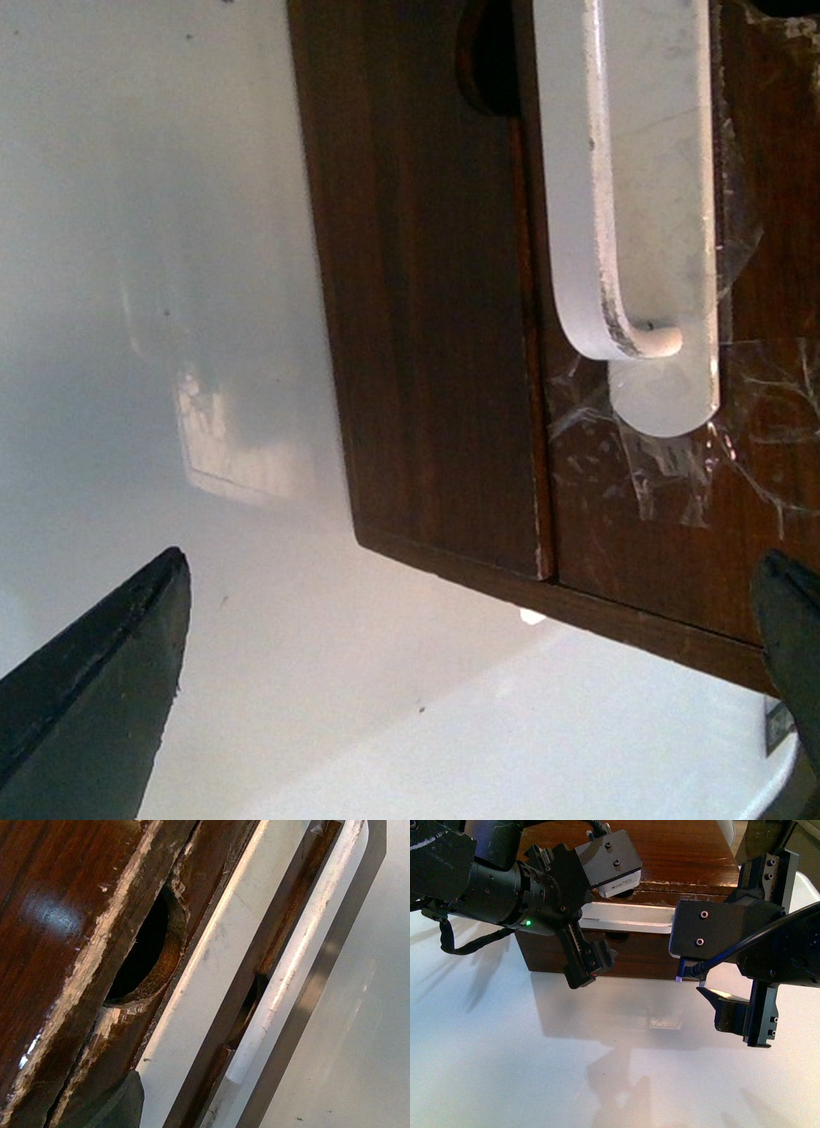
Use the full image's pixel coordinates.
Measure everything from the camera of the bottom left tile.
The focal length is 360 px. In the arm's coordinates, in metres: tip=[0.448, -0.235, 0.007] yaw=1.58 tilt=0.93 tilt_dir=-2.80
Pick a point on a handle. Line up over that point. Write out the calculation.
Handle: at (301, 952)
Spot straight below the gripper: (355, 1116)
Error right in the picture ~ 0.006 m, ignoring height (the point only appears left of the landing spot because of the viewpoint)
Error up in the picture ~ 0.043 m
Picture right, in the arm's axes = (cos(yaw), sin(yaw)) = (cos(1.58), sin(1.58)) = (-0.009, 1.000)
Picture up, in the arm's axes = (-sin(yaw), cos(yaw)) = (-1.000, -0.009)
Move = error right * picture right + error up * picture up = 0.006 * (-0.009, 1.000) + 0.043 * (-1.000, -0.009) = (-0.043, 0.006) m
Target = tip + move = (0.448, -0.235) + (-0.043, 0.006) = (0.405, -0.229) m
Distance to move = sqrt((-0.043)**2 + 0.006**2) = 0.043 m
Lined up already (within 0.02 m)? 0.043 >= 0.02, so no
